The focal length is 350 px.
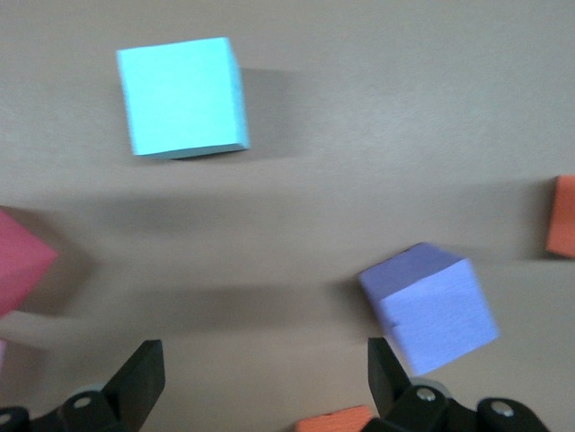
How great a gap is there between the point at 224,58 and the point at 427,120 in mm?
154

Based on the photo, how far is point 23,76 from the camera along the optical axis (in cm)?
24.5

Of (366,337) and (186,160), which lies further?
(366,337)

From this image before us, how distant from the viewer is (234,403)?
0.930 ft

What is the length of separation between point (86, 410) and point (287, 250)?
18.2cm

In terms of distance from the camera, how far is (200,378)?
10.98 inches

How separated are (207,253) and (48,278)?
0.122 metres

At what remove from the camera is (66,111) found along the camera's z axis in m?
0.249

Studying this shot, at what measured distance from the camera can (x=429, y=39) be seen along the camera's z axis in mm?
251

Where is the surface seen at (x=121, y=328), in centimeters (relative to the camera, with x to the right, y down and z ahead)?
(-13.1, 8.6, 26.9)

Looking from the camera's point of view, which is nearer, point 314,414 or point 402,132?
point 402,132

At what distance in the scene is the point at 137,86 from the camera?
197 mm

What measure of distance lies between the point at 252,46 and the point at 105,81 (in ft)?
0.357

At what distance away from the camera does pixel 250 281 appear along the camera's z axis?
10.64 inches

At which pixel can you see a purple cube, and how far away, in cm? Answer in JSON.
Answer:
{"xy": [431, 305], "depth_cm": 22.0}

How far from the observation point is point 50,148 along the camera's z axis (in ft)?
0.825

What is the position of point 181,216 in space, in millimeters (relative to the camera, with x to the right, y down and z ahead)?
(-82, -1, 261)

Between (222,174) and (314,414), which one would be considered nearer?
(222,174)
